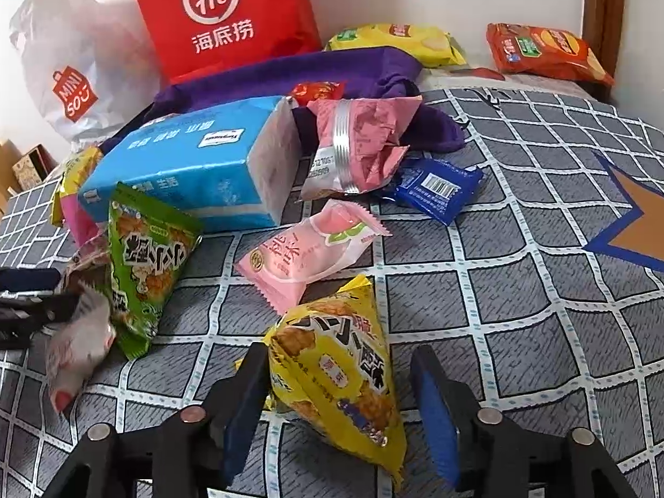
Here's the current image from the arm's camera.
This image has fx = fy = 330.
Toward the orange chip bag seen at column 542, row 51, does the pink packet seen at column 327, row 242 need to move up or down in the image?
Up.
So if the blue tissue pack seen at column 226, row 162 were to go to where the pink packet seen at column 327, row 242 is, what's that move in the camera's left/right, up/down and forward/back? No need to be exact.
Right 5cm, down 4cm, back 0cm.
compared to the orange chip bag seen at column 542, row 51, is the blue packet seen at column 434, row 186 farther from or closer to the camera?
Closer.
Considering the location of the white plastic bag seen at column 92, row 77, what displacement along the camera's left/right, up/down and forward/back would the blue tissue pack seen at column 226, row 162 need to reach it? No need to be exact.
Left 32cm, up 23cm, forward 17cm.
right or left: where does the blue packet seen at column 434, row 186 have to go to get to the pink packet seen at column 327, row 242?
Left.
right or left: where does the pink packet seen at column 327, row 242 have to go to get to the orange chip bag seen at column 542, row 51?
Right.
